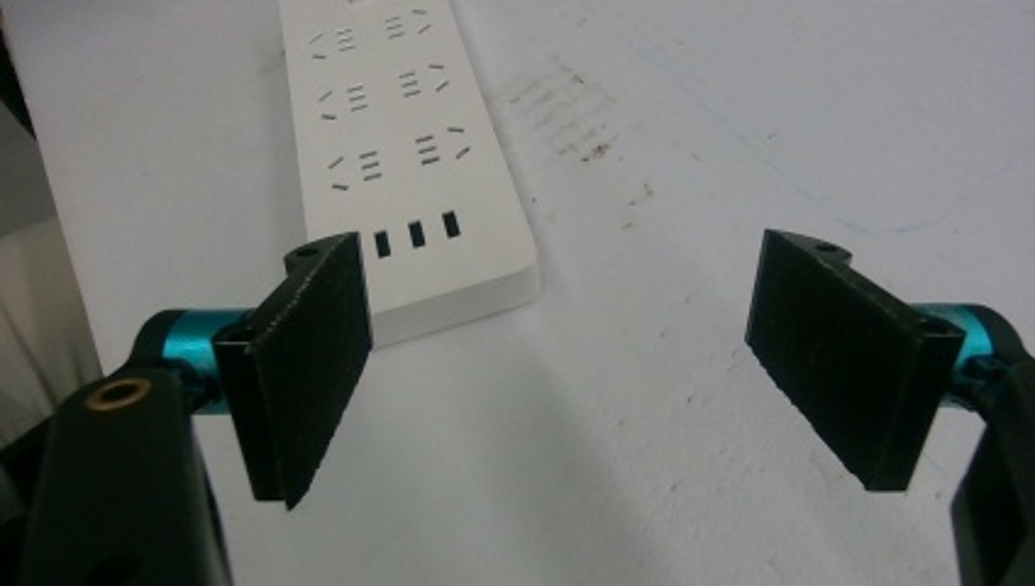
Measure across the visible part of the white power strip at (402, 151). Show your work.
True size ≈ 8.3 cm
Edges: (304, 184), (490, 123)
Size in pixels = √((490 - 304)² + (184 - 123)²) = 196 px
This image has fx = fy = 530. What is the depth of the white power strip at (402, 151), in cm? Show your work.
Distance from the camera = focal length · true size / size in pixels = 530 · 8.3 / 196 = 22.4 cm
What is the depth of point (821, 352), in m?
0.089
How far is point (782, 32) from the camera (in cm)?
28.5
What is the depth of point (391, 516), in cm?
18.9
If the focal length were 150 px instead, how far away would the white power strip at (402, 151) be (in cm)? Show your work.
Distance from the camera = focal length · true size / size in pixels = 150 · 8.3 / 196 = 6.4 cm
